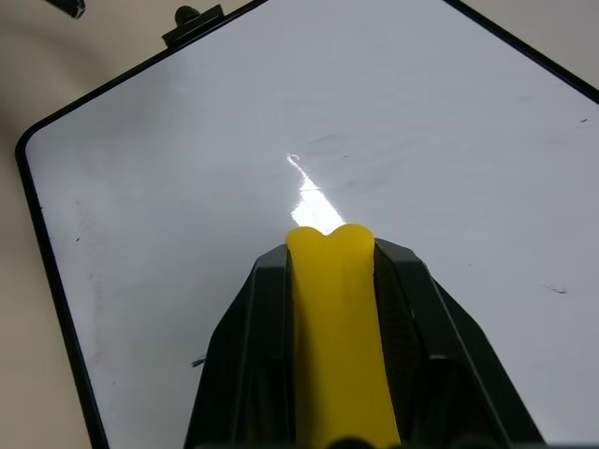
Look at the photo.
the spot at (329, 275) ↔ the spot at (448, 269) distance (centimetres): 4.4
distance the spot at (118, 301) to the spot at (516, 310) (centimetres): 12.3
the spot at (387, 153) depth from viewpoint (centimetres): 13.1
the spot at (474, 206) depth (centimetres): 11.8
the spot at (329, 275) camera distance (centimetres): 8.8
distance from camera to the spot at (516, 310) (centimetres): 10.3
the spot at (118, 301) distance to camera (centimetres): 12.2
